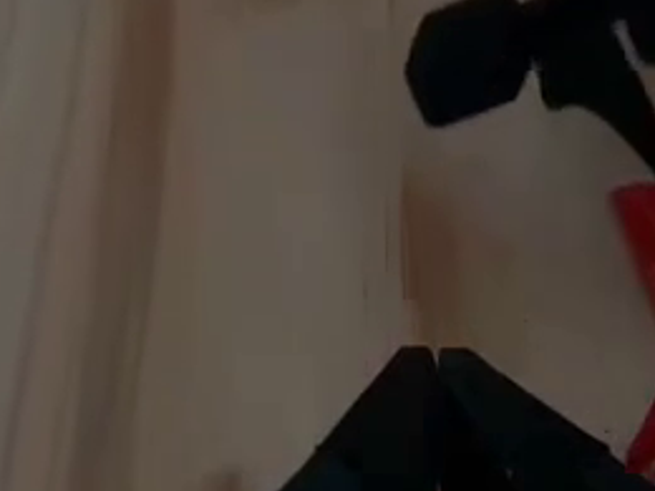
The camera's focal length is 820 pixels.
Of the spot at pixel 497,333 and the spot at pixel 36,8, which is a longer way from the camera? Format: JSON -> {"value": "spot at pixel 36,8"}
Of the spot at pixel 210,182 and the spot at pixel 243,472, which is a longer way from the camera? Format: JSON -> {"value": "spot at pixel 210,182"}
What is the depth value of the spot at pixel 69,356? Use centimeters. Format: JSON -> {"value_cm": 34.3}
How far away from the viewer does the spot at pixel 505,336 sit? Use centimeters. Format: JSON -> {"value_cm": 33.3}
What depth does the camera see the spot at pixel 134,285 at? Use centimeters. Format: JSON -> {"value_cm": 35.6}
